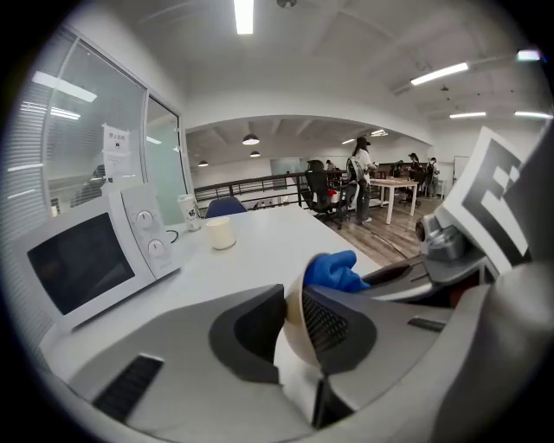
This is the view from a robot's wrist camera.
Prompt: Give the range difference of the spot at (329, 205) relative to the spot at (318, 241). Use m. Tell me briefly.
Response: Depth difference is 1.60 m.

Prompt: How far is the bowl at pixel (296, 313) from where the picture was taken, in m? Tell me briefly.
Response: Maybe 0.09 m.

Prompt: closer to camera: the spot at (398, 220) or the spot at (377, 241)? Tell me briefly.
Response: Going with the spot at (377, 241).

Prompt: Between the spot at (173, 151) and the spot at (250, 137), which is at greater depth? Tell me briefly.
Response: The spot at (250, 137), by depth.

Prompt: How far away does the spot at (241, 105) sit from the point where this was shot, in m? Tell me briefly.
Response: The spot at (241, 105) sits about 1.79 m away.

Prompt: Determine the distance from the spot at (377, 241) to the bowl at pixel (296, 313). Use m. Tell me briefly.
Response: It comes to 2.08 m.

